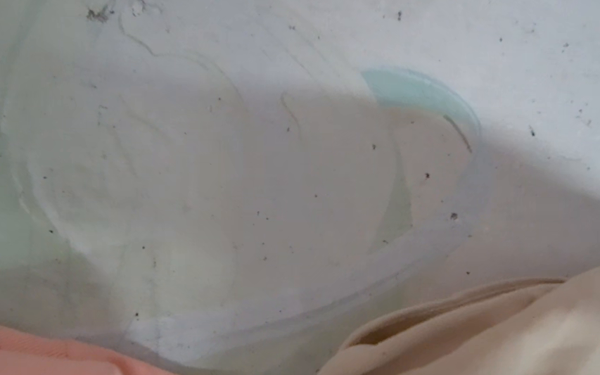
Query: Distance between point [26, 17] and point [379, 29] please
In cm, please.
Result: 13.1
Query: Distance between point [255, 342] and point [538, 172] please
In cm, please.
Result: 14.0
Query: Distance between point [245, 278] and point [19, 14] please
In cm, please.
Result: 11.8
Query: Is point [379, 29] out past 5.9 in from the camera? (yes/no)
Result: yes
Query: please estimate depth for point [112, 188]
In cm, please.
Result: 17.8
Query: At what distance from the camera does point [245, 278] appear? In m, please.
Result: 0.180
